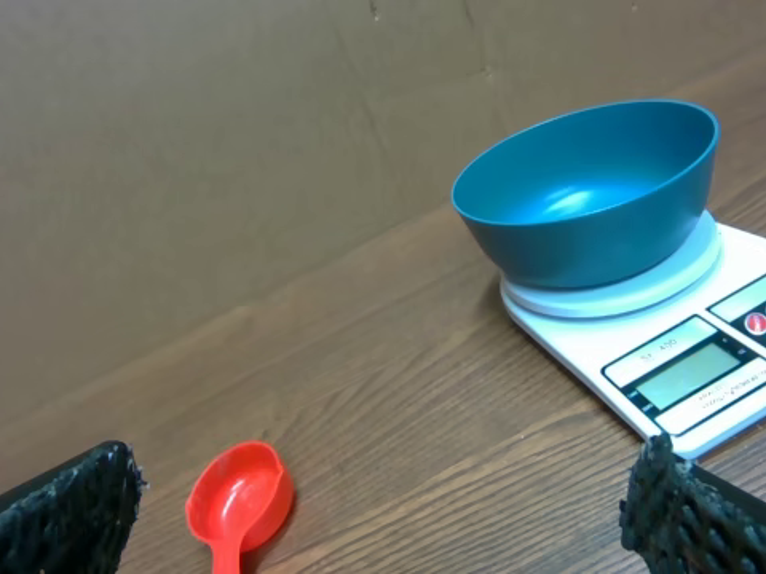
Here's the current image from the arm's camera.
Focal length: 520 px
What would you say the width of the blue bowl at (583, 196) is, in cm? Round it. ~14 cm.
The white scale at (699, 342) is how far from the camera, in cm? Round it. ~28 cm.
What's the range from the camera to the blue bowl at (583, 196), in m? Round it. ~0.41 m.
